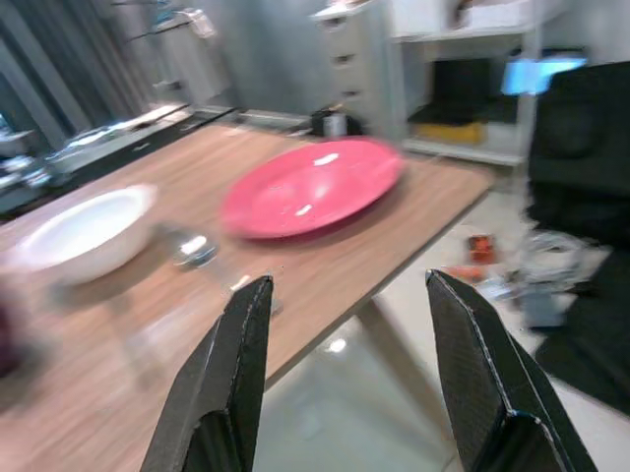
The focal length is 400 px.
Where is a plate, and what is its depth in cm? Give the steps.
Position in the image: (310, 184)
Opposite edges: (221, 217), (402, 157)
Span in the image = √((402 − 221)² + (217 − 157)²) = 191 px
Real span ≈ 20.8 cm
Depth = focal length × real span / span in the image = 400 × 20.8 / 191 = 43.6 cm
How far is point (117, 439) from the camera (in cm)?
26.2
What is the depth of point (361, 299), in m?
0.30
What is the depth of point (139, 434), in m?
0.26
